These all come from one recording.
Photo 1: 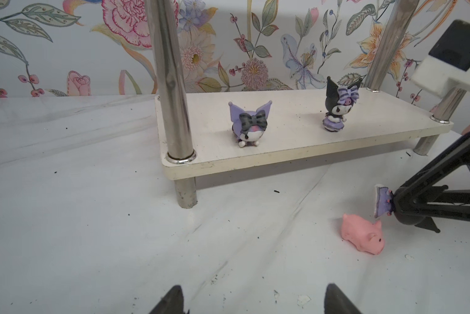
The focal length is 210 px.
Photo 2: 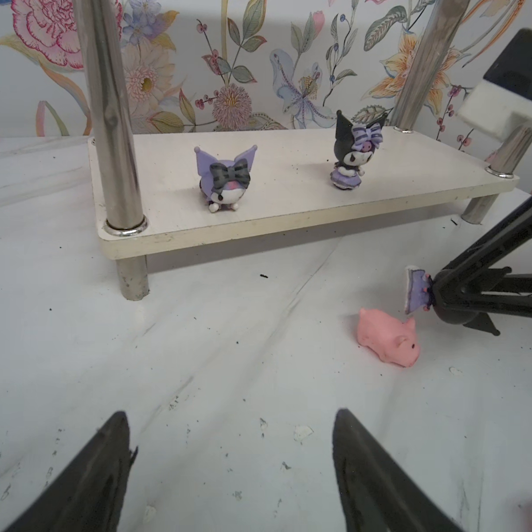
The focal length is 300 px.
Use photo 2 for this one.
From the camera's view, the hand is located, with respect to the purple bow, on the left.
